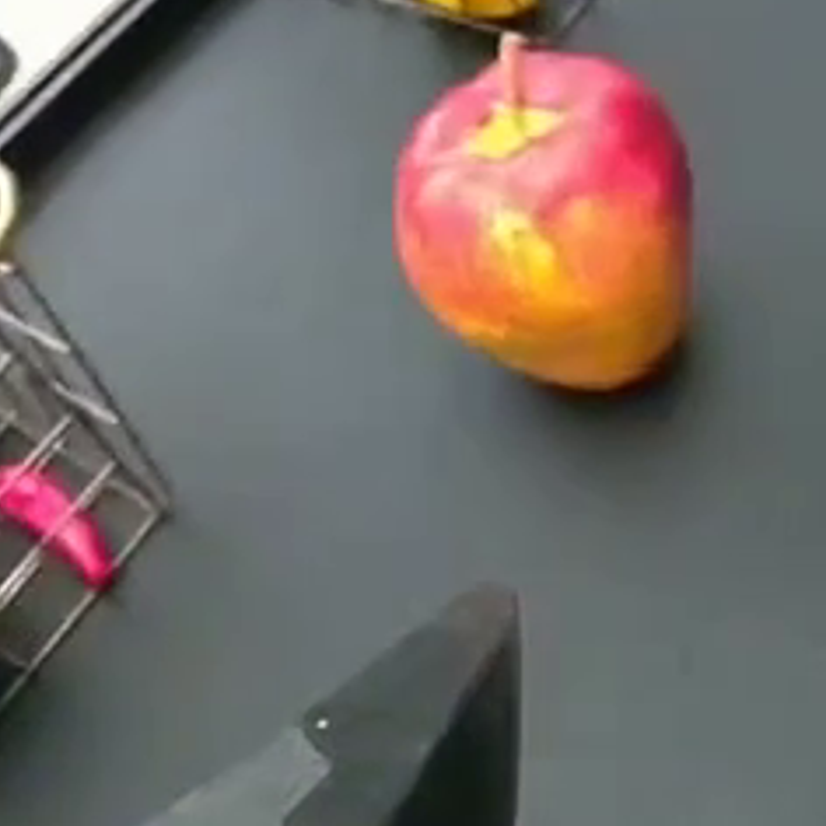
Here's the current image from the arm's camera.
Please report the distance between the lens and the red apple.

26.4 centimeters.

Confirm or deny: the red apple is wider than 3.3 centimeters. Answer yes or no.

Yes.

